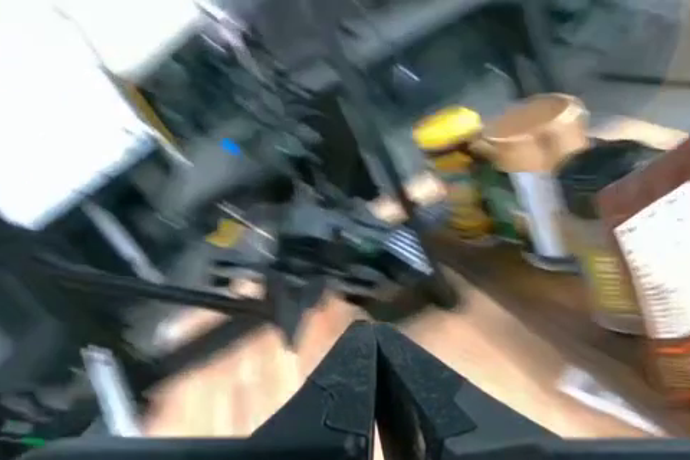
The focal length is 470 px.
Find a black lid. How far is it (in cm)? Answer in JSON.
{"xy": [613, 158], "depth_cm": 23.8}
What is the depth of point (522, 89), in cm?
244.4
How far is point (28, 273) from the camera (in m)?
0.597
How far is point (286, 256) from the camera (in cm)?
48.1
